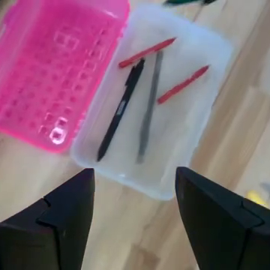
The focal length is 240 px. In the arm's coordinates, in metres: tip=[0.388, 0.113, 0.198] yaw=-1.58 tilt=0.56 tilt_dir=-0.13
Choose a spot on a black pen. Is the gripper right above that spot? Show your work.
Black pen: pixel (121, 109)
Spot straight below the gripper: (111, 185)
Offset right in the image ≈ 0.013 m
Offset up in the image ≈ 0.095 m
Image right, in the arm's axes = (cos(yaw), sin(yaw)) = (cos(-1.58), sin(-1.58)) = (-0.009, -1.000)
Image up, in the arm's axes = (-sin(yaw), cos(yaw)) = (1.000, -0.009)
Move = offset right × image right + offset up × image up = 0.013 × (-0.009, -1.000) + 0.095 × (1.000, -0.009) = (0.095, -0.014) m
Goal = tip + move = (0.388, 0.113) + (0.095, -0.014) = (0.483, 0.099) m
Distance to move = √(0.095² + (-0.014)²) = 0.096 m
Lined up (within 0.02 m)? 0.096 ≥ 0.02, so no
